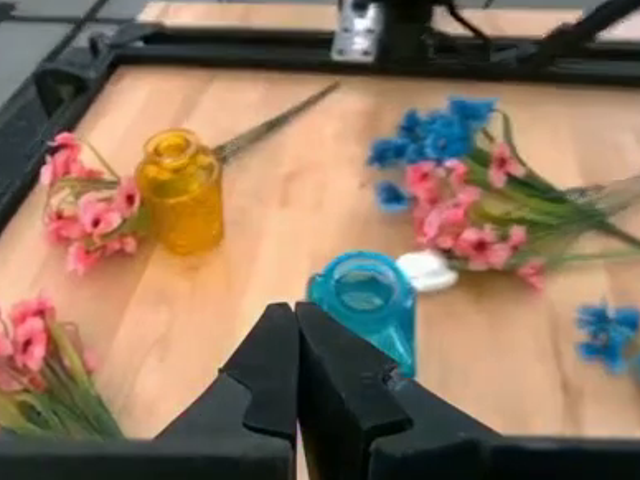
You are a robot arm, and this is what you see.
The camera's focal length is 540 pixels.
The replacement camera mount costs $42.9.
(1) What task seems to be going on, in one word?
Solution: Arranging
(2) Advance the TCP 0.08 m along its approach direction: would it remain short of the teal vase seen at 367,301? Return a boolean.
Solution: True
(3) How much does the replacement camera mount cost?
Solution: $42.9
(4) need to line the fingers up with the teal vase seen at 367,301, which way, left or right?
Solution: right
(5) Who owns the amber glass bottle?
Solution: Can't tell from the photo
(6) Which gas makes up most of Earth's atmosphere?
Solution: Nitrogen
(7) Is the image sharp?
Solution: No, the image looks somewhat soft and blurry.
